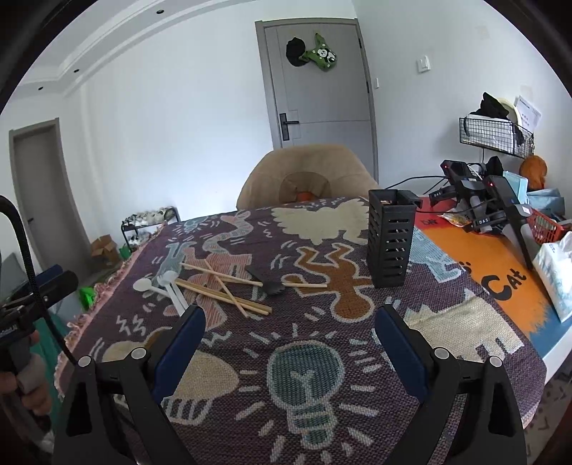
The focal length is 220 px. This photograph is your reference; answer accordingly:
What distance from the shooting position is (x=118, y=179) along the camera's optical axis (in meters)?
1.641

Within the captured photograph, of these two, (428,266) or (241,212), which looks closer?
(428,266)

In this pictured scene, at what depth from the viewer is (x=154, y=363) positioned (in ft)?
0.203

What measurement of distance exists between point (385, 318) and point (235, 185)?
1819 millimetres

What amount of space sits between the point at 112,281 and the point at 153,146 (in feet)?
5.642

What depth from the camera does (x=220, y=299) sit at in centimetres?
29.5

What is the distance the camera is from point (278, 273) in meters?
0.345

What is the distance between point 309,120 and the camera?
1.501m

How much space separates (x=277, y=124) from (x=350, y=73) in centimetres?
74.9

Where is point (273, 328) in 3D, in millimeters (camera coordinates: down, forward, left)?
(97, 248, 19)

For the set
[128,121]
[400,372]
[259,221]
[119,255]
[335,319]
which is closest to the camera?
[400,372]

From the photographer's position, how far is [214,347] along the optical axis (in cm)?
22.0

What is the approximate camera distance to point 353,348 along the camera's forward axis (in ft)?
0.673

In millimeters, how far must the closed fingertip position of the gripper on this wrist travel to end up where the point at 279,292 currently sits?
170

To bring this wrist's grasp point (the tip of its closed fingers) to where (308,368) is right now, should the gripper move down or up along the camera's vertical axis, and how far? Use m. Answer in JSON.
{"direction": "down", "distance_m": 0.083}

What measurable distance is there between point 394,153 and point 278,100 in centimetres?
94.3

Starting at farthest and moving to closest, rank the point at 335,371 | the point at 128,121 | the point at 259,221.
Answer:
1. the point at 128,121
2. the point at 259,221
3. the point at 335,371

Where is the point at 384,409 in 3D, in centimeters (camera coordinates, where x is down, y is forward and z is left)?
(14.2, 13.9, -8.2)

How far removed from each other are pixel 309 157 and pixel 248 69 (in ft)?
3.985

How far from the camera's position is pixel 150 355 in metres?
0.065

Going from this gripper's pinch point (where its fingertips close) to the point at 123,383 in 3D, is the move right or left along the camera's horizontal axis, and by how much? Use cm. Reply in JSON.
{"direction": "left", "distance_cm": 5.6}

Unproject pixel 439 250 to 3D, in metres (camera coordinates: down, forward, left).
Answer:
(0.008, 0.320, -0.260)

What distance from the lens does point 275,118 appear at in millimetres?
1491

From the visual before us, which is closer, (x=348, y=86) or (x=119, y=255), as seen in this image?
(x=348, y=86)

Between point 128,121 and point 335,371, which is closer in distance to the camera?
point 335,371

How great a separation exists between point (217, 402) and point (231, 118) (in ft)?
5.877

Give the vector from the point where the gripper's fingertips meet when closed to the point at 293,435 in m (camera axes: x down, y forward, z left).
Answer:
(0.121, 0.005, -0.002)
